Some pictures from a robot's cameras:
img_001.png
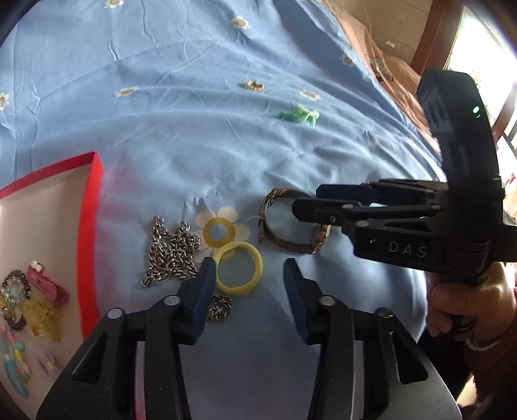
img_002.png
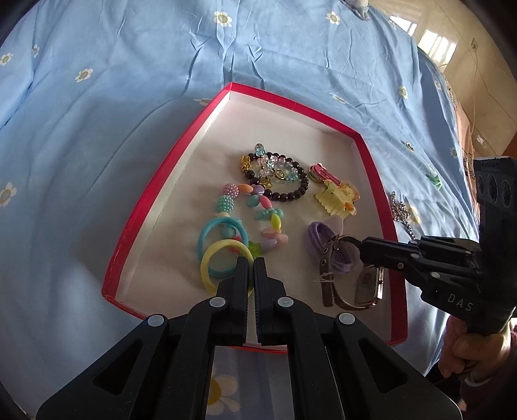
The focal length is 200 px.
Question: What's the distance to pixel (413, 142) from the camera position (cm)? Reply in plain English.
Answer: Around 42.5 cm.

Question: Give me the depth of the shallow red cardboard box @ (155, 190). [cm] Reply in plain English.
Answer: It's about 12.5 cm away.

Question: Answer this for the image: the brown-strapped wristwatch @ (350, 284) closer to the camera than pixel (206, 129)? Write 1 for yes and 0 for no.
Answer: 1

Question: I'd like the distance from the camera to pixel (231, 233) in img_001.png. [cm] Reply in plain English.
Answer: Estimated at 15.4 cm.

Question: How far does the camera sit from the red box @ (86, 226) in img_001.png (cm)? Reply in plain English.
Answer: Somewhere near 11.9 cm.

